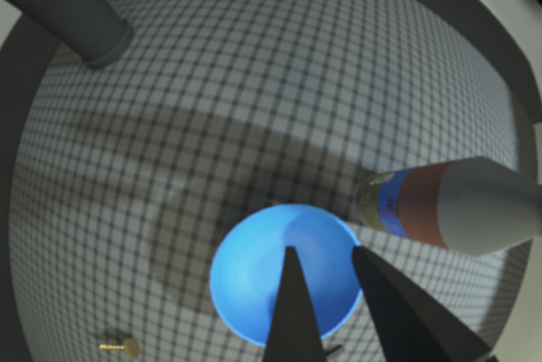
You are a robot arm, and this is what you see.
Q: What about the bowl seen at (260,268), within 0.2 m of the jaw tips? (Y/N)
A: Y
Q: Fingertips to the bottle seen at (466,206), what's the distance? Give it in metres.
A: ~0.088 m
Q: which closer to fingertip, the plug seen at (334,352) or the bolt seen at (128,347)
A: The plug
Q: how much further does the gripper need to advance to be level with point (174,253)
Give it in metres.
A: ~0.075 m
